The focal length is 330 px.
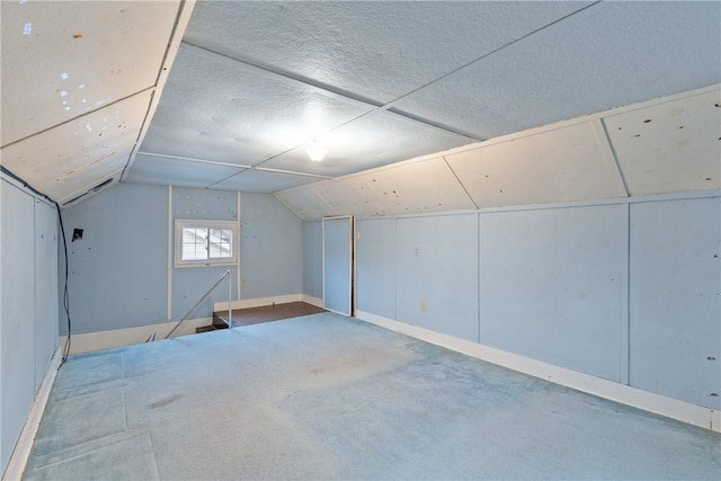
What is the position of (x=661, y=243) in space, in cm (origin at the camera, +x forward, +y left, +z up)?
(249, -224, -3)

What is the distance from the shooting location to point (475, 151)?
2939 millimetres

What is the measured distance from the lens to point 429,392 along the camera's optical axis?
2.86 m

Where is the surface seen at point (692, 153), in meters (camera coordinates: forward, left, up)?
(2.10, -2.08, 0.54)

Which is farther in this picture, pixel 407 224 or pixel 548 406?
pixel 407 224

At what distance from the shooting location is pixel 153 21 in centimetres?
114

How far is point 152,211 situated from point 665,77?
5772mm

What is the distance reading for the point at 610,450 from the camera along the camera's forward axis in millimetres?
2098

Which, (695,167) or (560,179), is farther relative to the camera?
(560,179)

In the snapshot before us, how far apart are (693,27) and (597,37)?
312 millimetres

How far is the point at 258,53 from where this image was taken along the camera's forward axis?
1.50m

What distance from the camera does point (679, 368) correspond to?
2414 mm

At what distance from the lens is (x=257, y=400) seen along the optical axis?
8.93ft

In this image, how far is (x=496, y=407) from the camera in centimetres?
262

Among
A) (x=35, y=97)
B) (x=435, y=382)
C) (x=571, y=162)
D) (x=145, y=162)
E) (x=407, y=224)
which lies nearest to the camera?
(x=35, y=97)

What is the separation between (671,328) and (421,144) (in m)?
2.34

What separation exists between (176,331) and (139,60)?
4.93 m

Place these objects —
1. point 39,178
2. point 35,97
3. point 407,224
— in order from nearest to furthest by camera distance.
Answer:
point 35,97, point 39,178, point 407,224

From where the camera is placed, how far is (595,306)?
2838 millimetres

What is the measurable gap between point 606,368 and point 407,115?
8.56 feet

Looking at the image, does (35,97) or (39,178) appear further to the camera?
(39,178)

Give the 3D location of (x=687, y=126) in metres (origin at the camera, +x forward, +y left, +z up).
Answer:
(1.96, -1.92, 0.67)

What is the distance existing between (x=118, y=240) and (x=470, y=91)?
5.10 meters
